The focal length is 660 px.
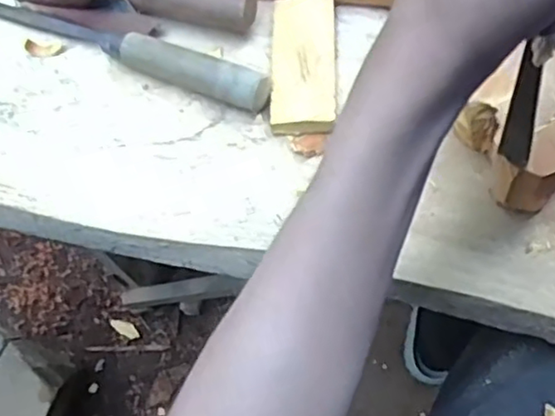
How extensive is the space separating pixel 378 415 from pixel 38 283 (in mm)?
587

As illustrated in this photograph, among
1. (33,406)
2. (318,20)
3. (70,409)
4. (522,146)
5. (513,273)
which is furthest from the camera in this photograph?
(70,409)

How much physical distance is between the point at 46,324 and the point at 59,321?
0.074 ft

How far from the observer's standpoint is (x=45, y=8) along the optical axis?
52.6 centimetres

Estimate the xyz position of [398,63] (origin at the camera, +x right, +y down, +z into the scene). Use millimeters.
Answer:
(44, -53, 237)

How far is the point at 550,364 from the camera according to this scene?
1.481 feet

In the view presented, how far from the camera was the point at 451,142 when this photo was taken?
46.7cm

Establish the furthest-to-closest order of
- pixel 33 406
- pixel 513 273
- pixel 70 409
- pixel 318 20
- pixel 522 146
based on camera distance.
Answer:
1. pixel 70 409
2. pixel 33 406
3. pixel 318 20
4. pixel 513 273
5. pixel 522 146

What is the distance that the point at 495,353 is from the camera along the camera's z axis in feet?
1.577

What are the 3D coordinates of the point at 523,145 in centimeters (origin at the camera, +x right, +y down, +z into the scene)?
(14.4, -3.6, 37.6)

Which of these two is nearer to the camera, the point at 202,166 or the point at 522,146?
the point at 522,146

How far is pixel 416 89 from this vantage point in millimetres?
235

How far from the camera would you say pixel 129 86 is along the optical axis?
1.663ft

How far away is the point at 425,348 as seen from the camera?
3.219 feet

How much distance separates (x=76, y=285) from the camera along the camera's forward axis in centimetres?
109.5

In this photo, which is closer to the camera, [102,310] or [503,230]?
[503,230]

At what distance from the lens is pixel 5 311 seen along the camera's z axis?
1092 millimetres

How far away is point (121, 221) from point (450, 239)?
9.04 inches

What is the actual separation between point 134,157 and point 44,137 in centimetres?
7.1

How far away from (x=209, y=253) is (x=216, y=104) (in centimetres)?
11.6

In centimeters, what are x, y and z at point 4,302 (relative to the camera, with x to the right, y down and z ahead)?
(-44.4, 15.3, 109.3)

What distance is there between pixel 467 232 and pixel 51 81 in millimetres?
332

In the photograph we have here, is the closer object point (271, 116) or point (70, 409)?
point (271, 116)
